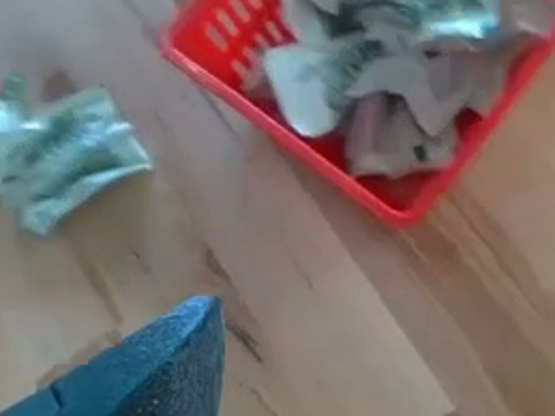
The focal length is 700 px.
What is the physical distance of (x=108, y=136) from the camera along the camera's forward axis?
0.305 meters

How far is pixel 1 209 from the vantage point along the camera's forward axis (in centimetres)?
31.7

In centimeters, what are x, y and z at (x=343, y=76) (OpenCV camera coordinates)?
(2.5, -4.9, 25.9)

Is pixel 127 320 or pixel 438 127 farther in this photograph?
pixel 127 320

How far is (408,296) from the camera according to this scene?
0.871 feet

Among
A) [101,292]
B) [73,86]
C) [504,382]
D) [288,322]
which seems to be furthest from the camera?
[73,86]

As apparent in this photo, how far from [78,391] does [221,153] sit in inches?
8.91

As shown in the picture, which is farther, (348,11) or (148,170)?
(148,170)

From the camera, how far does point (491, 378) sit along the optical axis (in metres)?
0.251

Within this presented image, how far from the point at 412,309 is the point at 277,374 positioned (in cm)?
5.7

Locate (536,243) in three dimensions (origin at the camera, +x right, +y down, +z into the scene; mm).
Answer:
(100, 14, 259)

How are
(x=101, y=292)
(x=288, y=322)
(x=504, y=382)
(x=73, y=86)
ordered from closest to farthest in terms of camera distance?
(x=504, y=382)
(x=288, y=322)
(x=101, y=292)
(x=73, y=86)

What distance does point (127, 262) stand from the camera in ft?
0.975

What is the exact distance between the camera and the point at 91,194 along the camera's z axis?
300mm

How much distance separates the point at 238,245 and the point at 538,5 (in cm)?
15.2

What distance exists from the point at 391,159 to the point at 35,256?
155 mm

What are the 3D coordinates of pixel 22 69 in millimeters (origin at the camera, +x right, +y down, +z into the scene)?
(-115, -63, 333)

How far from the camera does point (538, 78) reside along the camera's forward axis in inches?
10.82

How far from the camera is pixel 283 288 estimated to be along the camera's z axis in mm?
278

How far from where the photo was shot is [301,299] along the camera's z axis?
0.276 meters

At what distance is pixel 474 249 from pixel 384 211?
66 millimetres

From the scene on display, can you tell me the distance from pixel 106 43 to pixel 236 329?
145 millimetres
